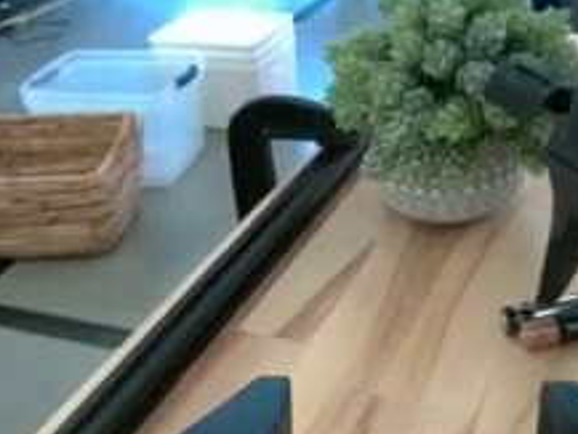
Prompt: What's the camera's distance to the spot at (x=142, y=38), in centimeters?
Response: Maybe 360.7 cm.

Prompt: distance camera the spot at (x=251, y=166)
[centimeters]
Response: Roughly 63.7 cm.

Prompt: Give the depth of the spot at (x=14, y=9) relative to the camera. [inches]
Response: It's roughly 157.7 in from the lens.

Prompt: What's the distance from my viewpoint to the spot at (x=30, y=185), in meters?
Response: About 2.094 m from the camera.

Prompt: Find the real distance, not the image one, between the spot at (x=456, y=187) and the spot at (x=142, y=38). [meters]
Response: Close to 3.273 m.

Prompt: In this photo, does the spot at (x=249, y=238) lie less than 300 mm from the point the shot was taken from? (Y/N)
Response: N

